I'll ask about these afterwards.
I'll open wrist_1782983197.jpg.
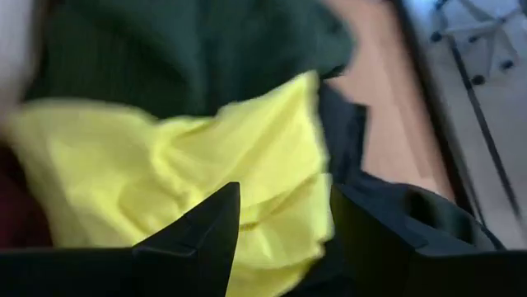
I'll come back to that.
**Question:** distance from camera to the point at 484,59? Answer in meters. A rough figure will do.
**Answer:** The distance from the camera to the point at 484,59 comes out to 1.8 m.

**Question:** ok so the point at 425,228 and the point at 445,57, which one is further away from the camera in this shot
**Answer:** Of the point at 425,228 and the point at 445,57, the one sitting further away is the point at 445,57.

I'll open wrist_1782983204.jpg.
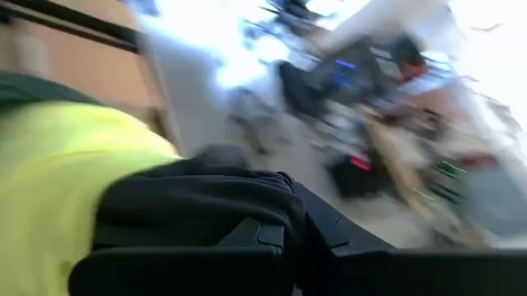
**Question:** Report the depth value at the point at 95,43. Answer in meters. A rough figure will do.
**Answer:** The camera sees the point at 95,43 at a depth of 0.6 m.

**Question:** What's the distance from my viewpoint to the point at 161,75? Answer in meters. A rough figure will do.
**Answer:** The camera is separated from the point at 161,75 by 2.0 m.

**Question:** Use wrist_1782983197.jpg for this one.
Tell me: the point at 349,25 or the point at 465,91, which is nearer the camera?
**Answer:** Depth-wise, of the point at 349,25 and the point at 465,91, the nearer is the point at 349,25.

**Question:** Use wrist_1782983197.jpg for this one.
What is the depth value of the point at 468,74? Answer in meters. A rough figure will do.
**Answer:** The camera is separated from the point at 468,74 by 1.8 m.

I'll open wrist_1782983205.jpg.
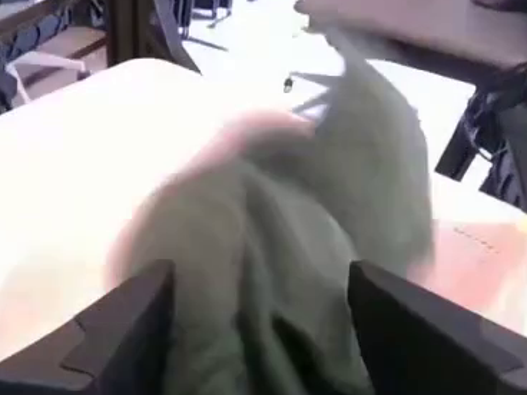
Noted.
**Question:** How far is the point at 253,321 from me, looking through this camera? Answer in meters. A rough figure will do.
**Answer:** The depth at the point at 253,321 is 0.1 m.

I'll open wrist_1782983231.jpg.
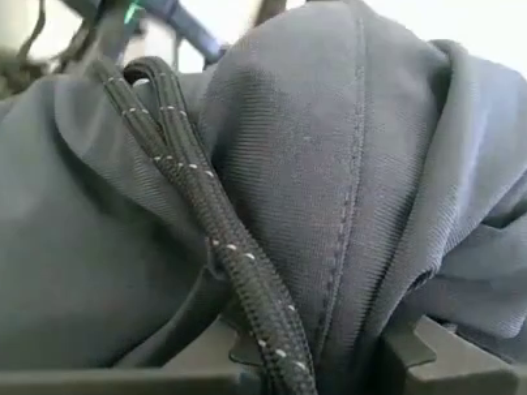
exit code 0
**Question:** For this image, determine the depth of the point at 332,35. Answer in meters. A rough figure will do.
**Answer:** The range from the camera to the point at 332,35 is 0.1 m.

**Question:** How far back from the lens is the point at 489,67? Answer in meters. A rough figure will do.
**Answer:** The image puts the point at 489,67 at a depth of 0.1 m.

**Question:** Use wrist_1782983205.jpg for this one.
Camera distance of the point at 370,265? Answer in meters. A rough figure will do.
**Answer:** From the lens, the point at 370,265 is about 0.1 m away.

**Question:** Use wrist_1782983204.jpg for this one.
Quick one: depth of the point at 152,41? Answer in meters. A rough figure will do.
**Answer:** The z-distance from the camera to the point at 152,41 is 2.1 m.

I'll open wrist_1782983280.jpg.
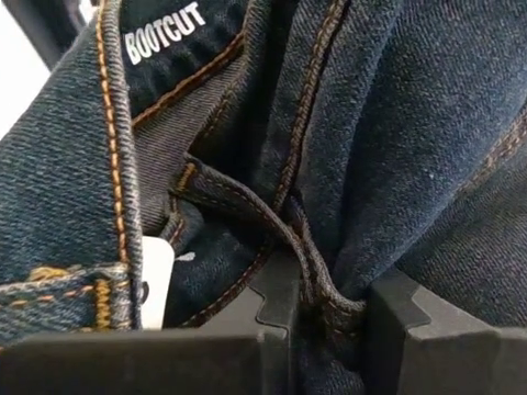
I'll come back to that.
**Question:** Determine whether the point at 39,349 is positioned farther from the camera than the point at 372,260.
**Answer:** nope

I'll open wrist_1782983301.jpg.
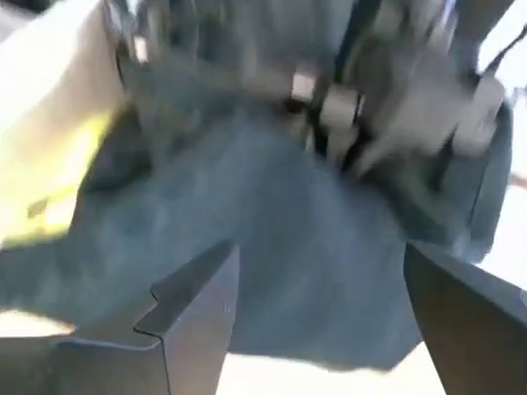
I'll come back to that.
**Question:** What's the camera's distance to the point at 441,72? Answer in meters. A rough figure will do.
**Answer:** In this image, the depth of the point at 441,72 is roughly 0.2 m.

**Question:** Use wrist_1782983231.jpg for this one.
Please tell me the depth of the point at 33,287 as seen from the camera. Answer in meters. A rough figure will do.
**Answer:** The z-distance from the camera to the point at 33,287 is 0.1 m.

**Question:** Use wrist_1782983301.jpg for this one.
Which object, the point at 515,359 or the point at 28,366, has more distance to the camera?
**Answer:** Ranking the point at 515,359 and the point at 28,366 by depth, the farther comes out as the point at 515,359.

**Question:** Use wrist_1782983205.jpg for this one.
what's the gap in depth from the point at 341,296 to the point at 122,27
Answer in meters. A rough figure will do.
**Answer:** The additional distance from the camera to the point at 122,27, beyond the point at 341,296, is 0.2 m.

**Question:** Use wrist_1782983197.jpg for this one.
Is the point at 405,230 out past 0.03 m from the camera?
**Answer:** yep

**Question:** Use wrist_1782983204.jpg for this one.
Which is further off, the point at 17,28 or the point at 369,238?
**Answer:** Between the point at 17,28 and the point at 369,238, the one lying at greater depth is the point at 17,28.

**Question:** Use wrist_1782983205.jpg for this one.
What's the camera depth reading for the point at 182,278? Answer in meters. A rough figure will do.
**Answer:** Seen from the camera, the point at 182,278 lies at a depth of 0.1 m.

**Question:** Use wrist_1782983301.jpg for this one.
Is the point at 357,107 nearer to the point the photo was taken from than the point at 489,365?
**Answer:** nope

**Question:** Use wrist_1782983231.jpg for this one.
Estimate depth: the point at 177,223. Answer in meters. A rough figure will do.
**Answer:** The depth at the point at 177,223 is 0.1 m.

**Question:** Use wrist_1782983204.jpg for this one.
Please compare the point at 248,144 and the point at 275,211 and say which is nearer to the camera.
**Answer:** Measured from the camera, the closer of the point at 248,144 and the point at 275,211 is the point at 275,211.

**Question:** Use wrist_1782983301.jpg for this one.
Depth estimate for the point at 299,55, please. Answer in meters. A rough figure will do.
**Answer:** The point at 299,55 has a depth from the camera of 0.2 m.

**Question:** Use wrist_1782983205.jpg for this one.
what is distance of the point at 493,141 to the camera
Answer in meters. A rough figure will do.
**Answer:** Measured from the camera, the point at 493,141 is 0.5 m away.

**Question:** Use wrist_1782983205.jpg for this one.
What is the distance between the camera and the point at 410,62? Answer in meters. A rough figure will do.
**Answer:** The z-distance from the camera to the point at 410,62 is 0.7 m.

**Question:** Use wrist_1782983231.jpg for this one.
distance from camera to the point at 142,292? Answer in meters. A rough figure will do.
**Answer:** The point at 142,292 lies at roughly 0.1 m from the camera.

